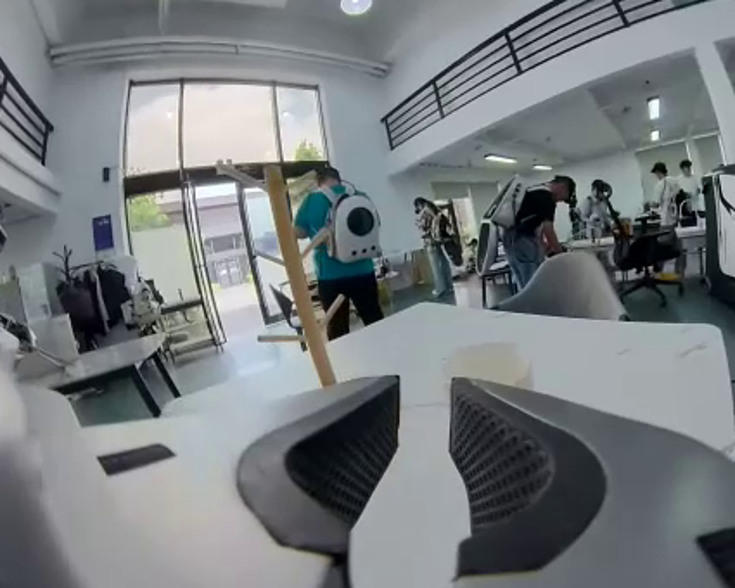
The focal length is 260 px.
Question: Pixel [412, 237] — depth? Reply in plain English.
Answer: Pixel [412, 237] sits 4.94 m from the camera.

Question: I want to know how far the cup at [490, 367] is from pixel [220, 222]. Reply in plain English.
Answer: The 3D distance between the cup at [490, 367] and pixel [220, 222] comes to 4.51 m.

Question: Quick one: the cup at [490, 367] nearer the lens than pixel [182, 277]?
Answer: yes

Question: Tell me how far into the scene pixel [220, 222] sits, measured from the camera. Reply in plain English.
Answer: From where the picture was taken, pixel [220, 222] is about 3.85 m away.

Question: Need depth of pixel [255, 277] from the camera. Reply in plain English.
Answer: From the viewpoint of this photo, pixel [255, 277] is 4.18 m away.

